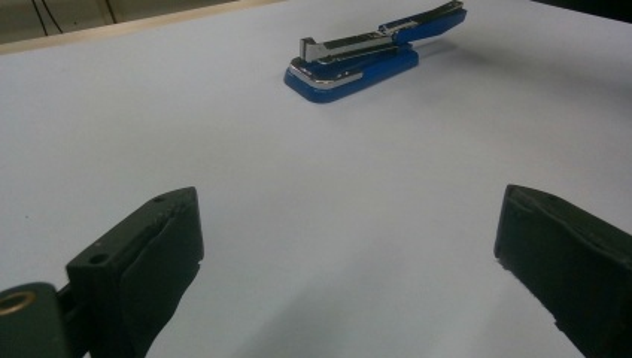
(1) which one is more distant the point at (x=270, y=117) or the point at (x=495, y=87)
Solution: the point at (x=495, y=87)
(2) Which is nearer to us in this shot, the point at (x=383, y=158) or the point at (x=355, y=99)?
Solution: the point at (x=383, y=158)
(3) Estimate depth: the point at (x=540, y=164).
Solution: about 0.224m
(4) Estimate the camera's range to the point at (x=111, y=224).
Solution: about 0.171m
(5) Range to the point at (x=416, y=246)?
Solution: about 0.171m
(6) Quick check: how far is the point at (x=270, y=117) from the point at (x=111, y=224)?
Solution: about 0.129m
